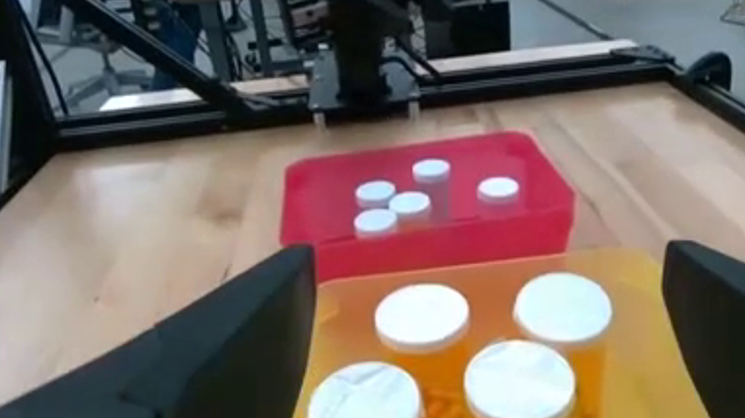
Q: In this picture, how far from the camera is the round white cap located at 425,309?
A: About 307 mm
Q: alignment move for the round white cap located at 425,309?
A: Left 19 mm, then down 118 mm
